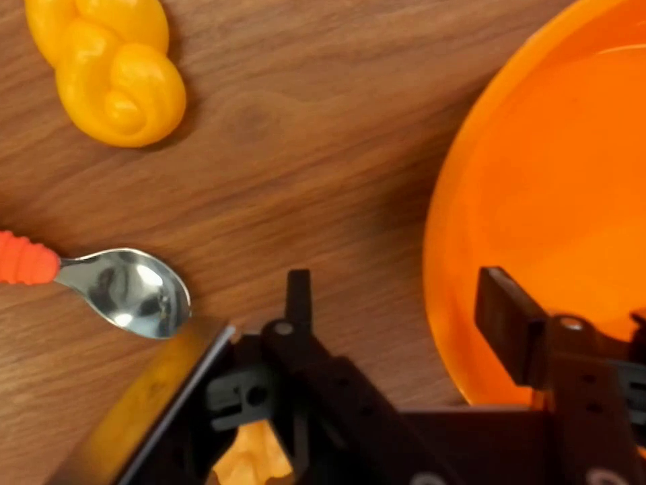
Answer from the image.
### What distance is the orange bowl at column 613, row 169 from the camera at, in mm? A rough figure will do. Tell me briefly.
183mm from the camera.

### What is the depth value of the spot at column 35, row 265, in mm? A rough figure will do. Answer in a sentence.
The spot at column 35, row 265 sits about 174mm away.

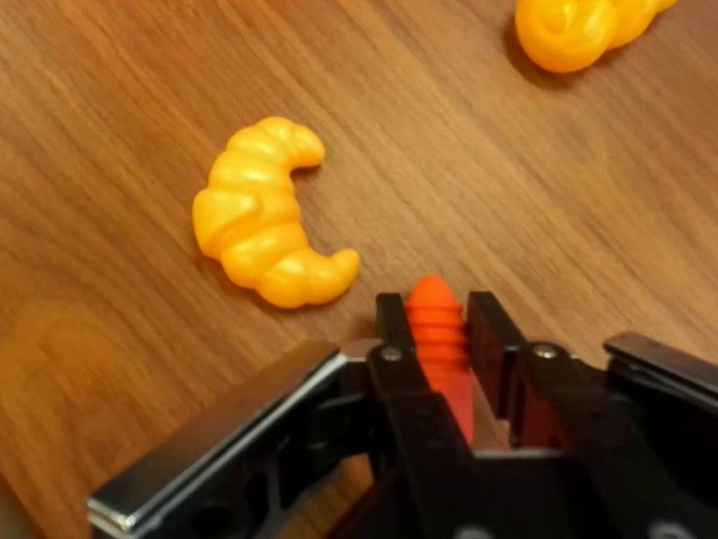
### What distance is the curved croissant at column 260, row 218 from the camera at, in mm? A rough figure will do. Tell me briefly.
170mm from the camera.

### What is the depth value of the spot at column 690, row 194, in mm? A rough figure will do. Answer in a sentence.
The spot at column 690, row 194 sits about 208mm away.

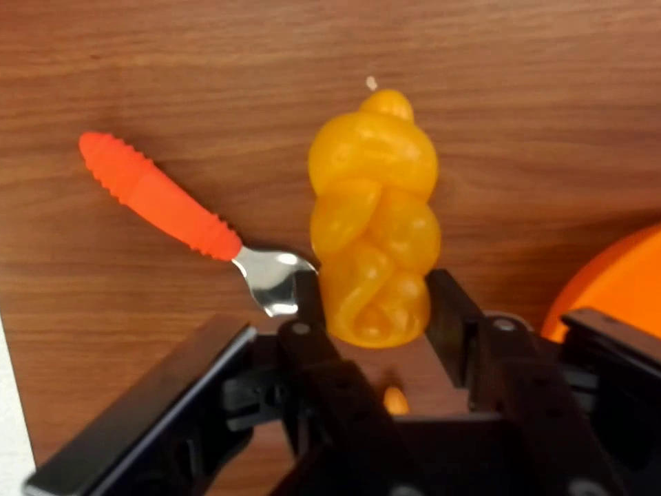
### What distance is the spoon at column 162, row 195 from the camera at, in mm? A rough figure will do. Tell me briefly.
211mm from the camera.

### What is the depth value of the spot at column 90, row 369, in mm? A rough figure will do. Answer in a sentence.
The spot at column 90, row 369 sits about 253mm away.

